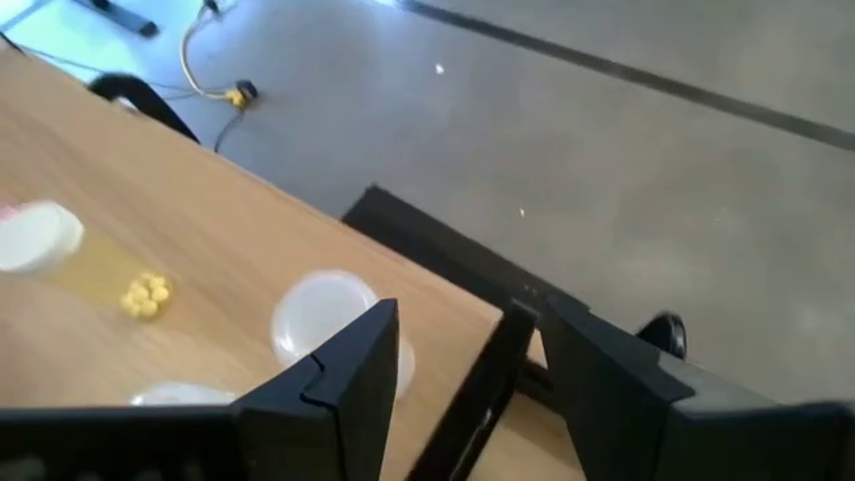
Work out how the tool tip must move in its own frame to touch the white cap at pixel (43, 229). 14.3cm to the left, 0.9cm up, 4.1cm forward.
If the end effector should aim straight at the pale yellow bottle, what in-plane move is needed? 13.6cm to the left, 0.2cm up.
